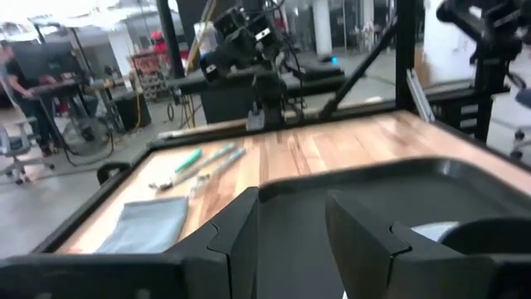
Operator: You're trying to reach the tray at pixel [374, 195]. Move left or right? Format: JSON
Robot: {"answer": "right"}
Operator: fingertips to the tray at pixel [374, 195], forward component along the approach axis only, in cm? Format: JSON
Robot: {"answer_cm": 25.9}
